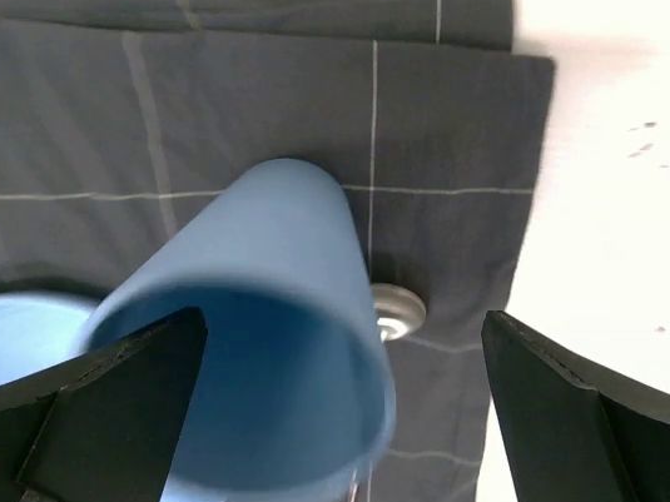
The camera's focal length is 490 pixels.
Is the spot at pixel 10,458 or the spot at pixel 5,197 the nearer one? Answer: the spot at pixel 10,458
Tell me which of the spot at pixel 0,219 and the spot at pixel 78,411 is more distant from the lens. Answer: the spot at pixel 0,219
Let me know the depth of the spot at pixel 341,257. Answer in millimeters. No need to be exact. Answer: about 145mm
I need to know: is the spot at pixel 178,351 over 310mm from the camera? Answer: no
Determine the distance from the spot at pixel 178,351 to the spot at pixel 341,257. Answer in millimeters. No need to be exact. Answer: about 52mm
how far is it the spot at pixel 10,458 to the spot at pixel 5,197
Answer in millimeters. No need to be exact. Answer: about 221mm
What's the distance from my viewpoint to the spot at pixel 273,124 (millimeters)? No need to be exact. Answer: about 221mm
